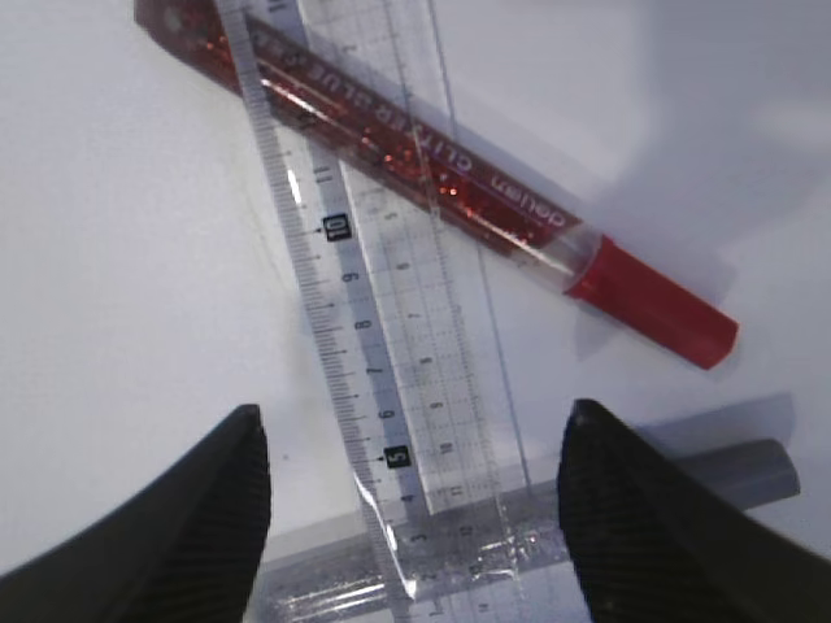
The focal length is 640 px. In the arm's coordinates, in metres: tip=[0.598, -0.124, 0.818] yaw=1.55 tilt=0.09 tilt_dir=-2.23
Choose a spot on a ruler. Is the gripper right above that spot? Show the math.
Ruler: pixel (370, 258)
Going straight down, the gripper lands at: (414, 394)
Error right in the image ≈ -0.009 m
Error up in the image ≈ 0.028 m
Image right, in the arm's axes = (cos(yaw), sin(yaw)) = (cos(1.55), sin(1.55)) = (0.021, 1.000)
Image up, in the arm's axes = (-sin(yaw), cos(yaw)) = (-1.000, 0.021)
Move = error right * image right + error up * image up = -0.009 * (0.021, 1.000) + 0.028 * (-1.000, 0.021) = (-0.028, -0.008) m
New position = tip + move = (0.598, -0.124) + (-0.028, -0.008) = (0.570, -0.132) m
Distance to move = sqrt((-0.028)^2 + (-0.008)^2) = 0.029 m
Lined up (within 0.02 m)? 0.029 >= 0.02, so no
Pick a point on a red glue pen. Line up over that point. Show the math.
Red glue pen: pixel (417, 161)
Going straight down, the gripper lands at: (414, 394)
Error right in the image ≈ 0.000 m
Error up in the image ≈ 0.046 m
Image right, in the arm's axes = (cos(yaw), sin(yaw)) = (cos(1.55), sin(1.55)) = (0.021, 1.000)
Image up, in the arm's axes = (-sin(yaw), cos(yaw)) = (-1.000, 0.021)
Move = error right * image right + error up * image up = 0.000 * (0.021, 1.000) + 0.046 * (-1.000, 0.021) = (-0.046, 0.001) m
New position = tip + move = (0.598, -0.124) + (-0.046, 0.001) = (0.552, -0.123) m
Distance to move = sqrt((-0.046)^2 + 0.001^2) = 0.046 m
Already lined up (within 0.02 m)? 0.046 >= 0.02, so no
